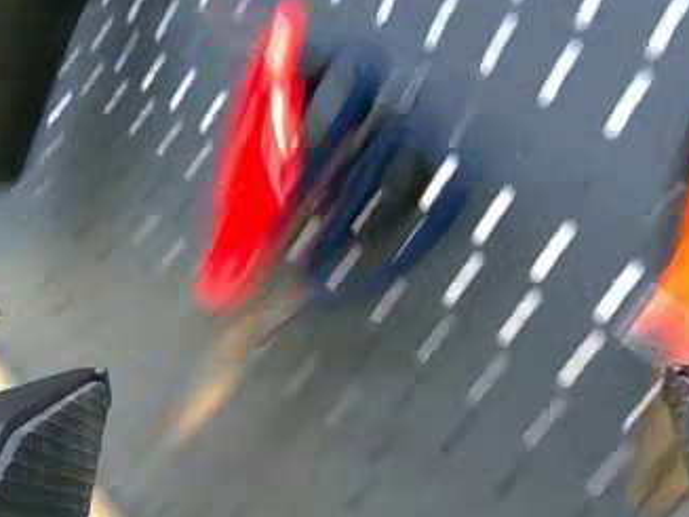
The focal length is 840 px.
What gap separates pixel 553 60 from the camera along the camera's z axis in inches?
9.46

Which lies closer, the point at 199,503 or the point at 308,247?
the point at 308,247

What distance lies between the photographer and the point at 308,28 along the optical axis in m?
0.302

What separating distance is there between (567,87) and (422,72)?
49 mm

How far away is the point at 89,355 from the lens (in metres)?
0.417

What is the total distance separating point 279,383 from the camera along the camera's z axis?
0.322m

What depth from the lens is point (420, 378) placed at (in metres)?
0.273

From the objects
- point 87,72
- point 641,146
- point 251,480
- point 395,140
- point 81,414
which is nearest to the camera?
point 81,414

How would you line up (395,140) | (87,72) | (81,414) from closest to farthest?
(81,414), (395,140), (87,72)

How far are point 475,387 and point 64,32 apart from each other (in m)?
0.219

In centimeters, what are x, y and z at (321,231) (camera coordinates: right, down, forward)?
(-0.8, -0.9, 29.3)

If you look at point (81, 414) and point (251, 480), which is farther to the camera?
point (251, 480)

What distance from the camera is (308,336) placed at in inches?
12.13

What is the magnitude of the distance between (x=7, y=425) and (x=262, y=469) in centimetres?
26.7

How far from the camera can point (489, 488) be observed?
258 millimetres

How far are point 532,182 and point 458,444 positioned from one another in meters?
0.085

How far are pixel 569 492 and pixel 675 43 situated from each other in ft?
0.412

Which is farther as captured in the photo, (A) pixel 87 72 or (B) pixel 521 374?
(A) pixel 87 72

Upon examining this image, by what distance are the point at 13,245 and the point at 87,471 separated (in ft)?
1.322

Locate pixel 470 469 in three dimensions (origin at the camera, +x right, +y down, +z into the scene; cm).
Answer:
(4.0, 6.7, 26.3)

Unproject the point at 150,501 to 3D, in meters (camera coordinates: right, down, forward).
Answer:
(-0.093, 0.117, 0.391)

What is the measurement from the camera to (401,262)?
0.897 ft

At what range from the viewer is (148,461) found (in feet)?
1.281
